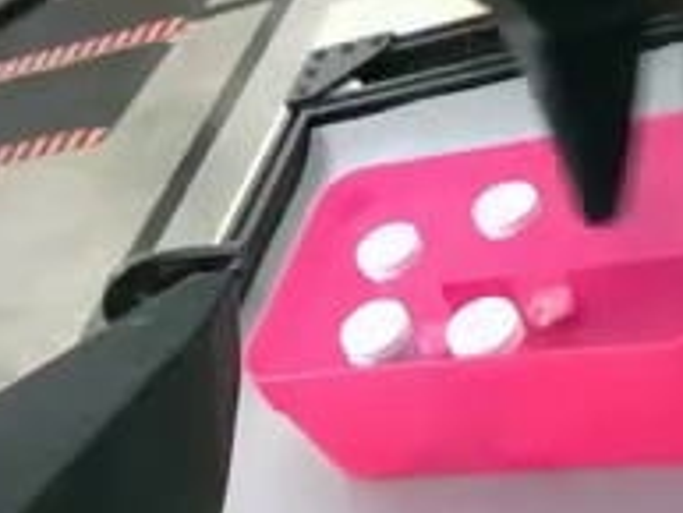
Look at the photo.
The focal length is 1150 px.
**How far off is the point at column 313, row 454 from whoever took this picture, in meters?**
0.493 m

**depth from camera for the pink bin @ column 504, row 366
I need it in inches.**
15.4 in

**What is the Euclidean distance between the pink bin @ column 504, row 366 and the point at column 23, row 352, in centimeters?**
200.4 cm

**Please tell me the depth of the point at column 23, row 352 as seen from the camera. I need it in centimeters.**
227.9 cm

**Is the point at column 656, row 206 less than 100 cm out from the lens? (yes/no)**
yes

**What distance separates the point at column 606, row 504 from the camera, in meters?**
0.408 m

